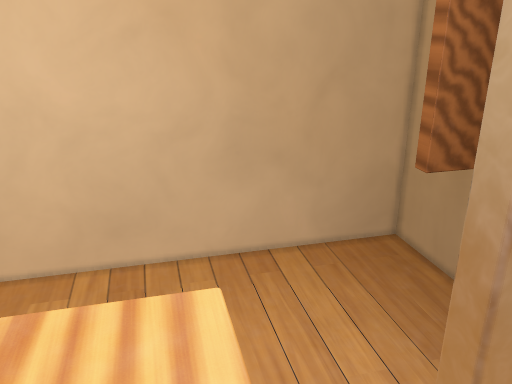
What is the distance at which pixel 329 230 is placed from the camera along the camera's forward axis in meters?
2.098

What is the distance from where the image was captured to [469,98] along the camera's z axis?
81.3cm

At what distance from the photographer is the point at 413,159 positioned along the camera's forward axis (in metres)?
1.996

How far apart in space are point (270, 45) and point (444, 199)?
3.097 feet

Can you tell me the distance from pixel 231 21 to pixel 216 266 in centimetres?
99.9

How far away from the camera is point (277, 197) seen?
1971mm

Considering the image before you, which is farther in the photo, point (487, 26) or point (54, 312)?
point (487, 26)

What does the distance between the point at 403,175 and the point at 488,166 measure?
1.541 m

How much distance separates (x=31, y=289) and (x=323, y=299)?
1144mm

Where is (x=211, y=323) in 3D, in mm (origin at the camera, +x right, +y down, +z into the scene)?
(-42, 124, 416)

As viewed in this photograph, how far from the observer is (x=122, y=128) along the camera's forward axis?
170.5 cm

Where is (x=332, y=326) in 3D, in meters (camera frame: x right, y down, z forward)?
(0.264, 0.463, 1.517)

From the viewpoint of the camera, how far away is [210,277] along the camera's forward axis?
1818mm

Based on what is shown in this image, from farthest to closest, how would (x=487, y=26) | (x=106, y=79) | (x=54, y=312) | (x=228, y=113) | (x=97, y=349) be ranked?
(x=228, y=113)
(x=106, y=79)
(x=487, y=26)
(x=54, y=312)
(x=97, y=349)

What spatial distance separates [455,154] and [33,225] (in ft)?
5.139

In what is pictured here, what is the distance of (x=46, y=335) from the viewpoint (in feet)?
1.314

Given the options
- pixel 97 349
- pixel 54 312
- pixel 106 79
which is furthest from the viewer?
pixel 106 79

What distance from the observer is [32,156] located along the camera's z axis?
1659 millimetres

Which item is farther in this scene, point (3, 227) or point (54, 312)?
point (3, 227)

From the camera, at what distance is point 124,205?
71.26 inches

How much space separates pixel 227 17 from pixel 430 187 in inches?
43.10

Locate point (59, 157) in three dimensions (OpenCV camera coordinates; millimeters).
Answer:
(-752, -132, 1684)

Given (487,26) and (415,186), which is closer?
(487,26)
